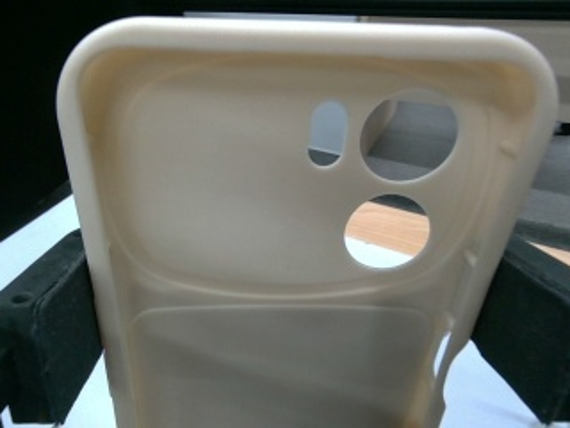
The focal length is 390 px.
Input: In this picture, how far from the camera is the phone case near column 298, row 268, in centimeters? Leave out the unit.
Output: 8.3
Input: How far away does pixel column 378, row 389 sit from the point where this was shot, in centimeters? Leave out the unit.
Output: 9.6
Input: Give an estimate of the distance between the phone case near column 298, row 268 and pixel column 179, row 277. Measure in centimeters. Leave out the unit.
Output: 2.6
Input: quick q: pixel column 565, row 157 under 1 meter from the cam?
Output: no
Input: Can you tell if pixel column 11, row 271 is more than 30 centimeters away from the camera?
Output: yes
